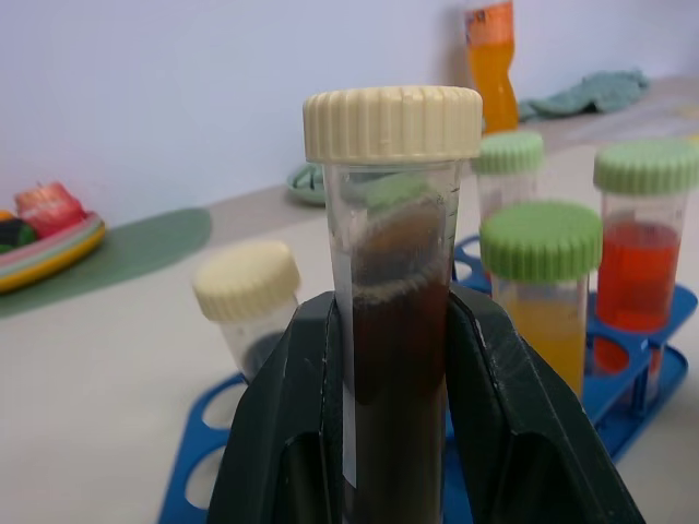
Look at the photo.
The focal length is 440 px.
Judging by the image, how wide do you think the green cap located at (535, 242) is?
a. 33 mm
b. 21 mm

a

